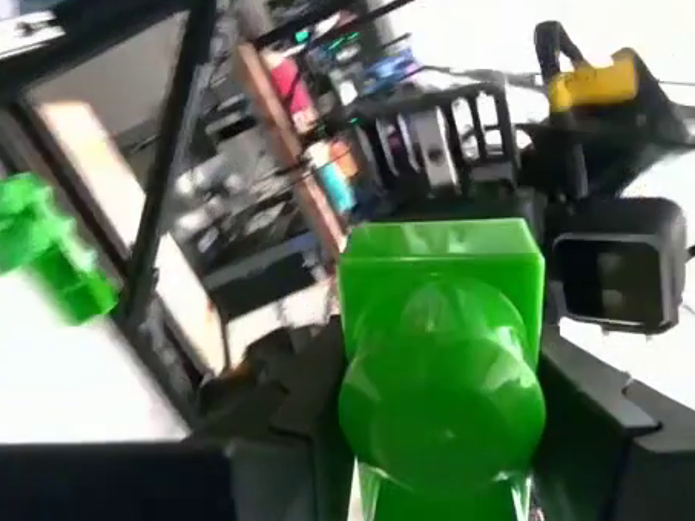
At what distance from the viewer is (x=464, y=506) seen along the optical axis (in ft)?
0.245

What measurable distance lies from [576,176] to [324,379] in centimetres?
20.5

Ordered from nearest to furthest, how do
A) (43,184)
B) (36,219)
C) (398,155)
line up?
1. (398,155)
2. (36,219)
3. (43,184)

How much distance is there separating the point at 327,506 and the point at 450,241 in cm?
4.5

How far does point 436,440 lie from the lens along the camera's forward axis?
66mm

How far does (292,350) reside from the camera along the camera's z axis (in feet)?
1.612

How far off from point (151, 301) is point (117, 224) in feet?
0.327

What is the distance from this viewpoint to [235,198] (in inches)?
111.70

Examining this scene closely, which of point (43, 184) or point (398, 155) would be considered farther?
point (43, 184)

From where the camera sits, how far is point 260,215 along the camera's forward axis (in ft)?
9.264

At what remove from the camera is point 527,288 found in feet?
0.245

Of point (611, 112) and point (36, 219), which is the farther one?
point (36, 219)

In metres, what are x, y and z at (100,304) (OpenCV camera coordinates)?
(-0.206, 0.037, 0.427)

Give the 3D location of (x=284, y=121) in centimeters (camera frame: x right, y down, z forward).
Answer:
(-20.8, -46.6, 167.8)

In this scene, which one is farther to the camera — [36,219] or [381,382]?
[36,219]

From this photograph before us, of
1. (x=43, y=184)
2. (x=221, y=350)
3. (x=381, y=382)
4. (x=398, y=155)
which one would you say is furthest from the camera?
(x=221, y=350)

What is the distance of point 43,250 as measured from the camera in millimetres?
398

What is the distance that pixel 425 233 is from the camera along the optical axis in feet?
0.276

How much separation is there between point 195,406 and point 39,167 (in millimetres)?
266

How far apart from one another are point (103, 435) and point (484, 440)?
421 millimetres

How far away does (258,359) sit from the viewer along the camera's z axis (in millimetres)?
511

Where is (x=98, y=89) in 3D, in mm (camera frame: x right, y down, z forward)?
(-932, -644, 1909)

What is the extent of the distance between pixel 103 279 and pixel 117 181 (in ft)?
0.591
